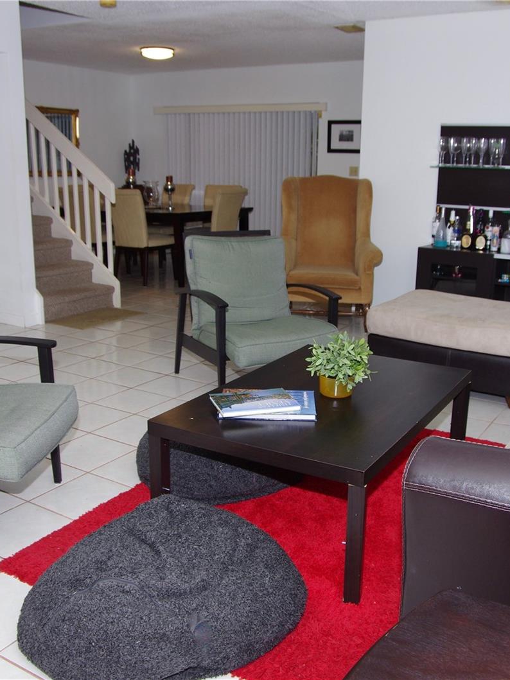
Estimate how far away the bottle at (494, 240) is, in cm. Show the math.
Edge pixels: (494, 224), (492, 252)
Physical span: about 22.0 cm
Span in pixels = sqrt((494 - 492)^2 + (252 - 224)^2) = 28 px
Focal length: about 680 px
Depth = focal length * physical span / span in pixels = 680 * 22.0 / 28 = 534.3 cm
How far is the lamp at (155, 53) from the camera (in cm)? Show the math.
Edge pixels: (140, 52), (175, 52)
Physical span: about 36.6 cm
Span in pixels = 175 - 140 = 35 px
Depth = focal length * physical span / span in pixels = 680 * 36.6 / 35 = 711.1 cm
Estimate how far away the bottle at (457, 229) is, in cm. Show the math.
Edge pixels: (452, 210), (460, 248)
Physical span: about 31.0 cm
Span in pixels = sqrt((460 - 452)^2 + (248 - 210)^2) = 39 px
Depth = focal length * physical span / span in pixels = 680 * 31.0 / 39 = 540.5 cm
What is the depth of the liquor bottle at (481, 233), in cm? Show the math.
Edge pixels: (481, 209), (481, 252)
Physical span: about 32.0 cm
Span in pixels = 252 - 209 = 43 px
Depth = focal length * physical span / span in pixels = 680 * 32.0 / 43 = 506.0 cm
